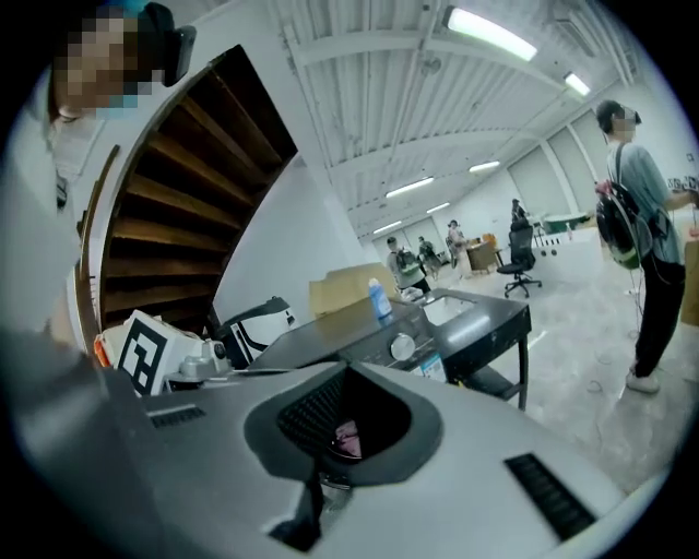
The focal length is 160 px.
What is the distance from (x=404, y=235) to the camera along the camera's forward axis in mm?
4747

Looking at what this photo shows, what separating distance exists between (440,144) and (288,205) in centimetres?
270.8

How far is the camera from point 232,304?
1540 mm

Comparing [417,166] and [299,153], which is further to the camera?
[417,166]

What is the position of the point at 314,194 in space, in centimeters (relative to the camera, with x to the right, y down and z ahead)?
(-39.2, -88.2, 155.2)

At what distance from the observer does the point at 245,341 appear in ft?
3.48

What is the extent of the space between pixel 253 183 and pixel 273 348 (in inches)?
62.44

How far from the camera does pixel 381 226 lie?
4505 mm

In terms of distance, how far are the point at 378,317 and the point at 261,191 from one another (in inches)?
69.61

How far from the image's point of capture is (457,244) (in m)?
3.74

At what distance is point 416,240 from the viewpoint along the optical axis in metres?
4.76

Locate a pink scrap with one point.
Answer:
(347, 439)

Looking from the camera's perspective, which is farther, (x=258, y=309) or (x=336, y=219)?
(x=336, y=219)

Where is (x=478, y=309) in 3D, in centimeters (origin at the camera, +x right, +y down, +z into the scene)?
(68.0, 15.5, 74.8)

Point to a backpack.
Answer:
[619, 223]

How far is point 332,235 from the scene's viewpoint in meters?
1.56

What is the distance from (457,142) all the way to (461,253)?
8.499 ft

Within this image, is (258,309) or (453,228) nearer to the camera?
(258,309)

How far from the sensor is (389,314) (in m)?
0.46
